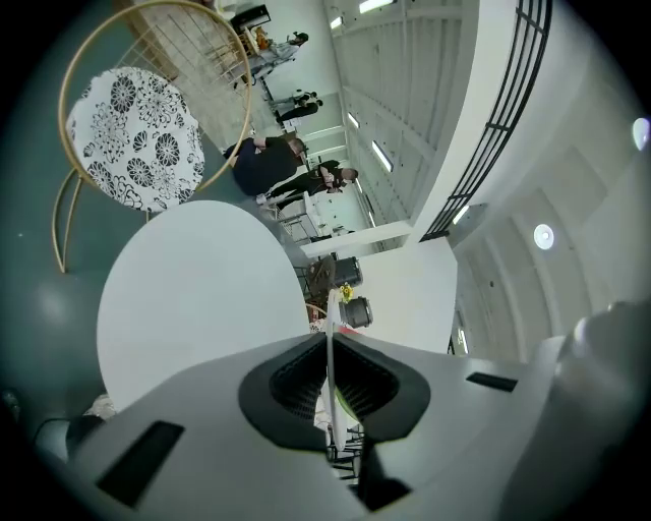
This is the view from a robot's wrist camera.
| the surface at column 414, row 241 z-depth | 137.3 inches. |
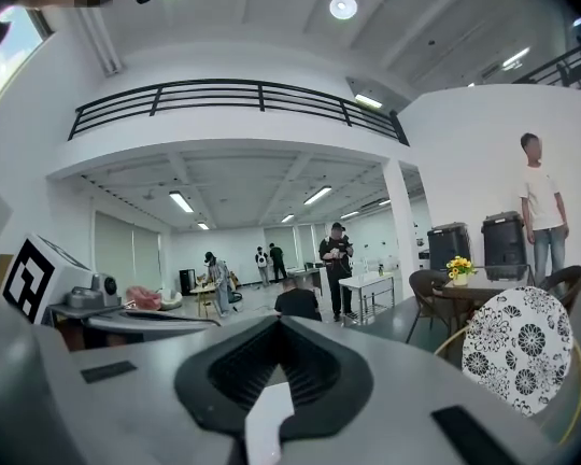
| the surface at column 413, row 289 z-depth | 43.5 inches. |
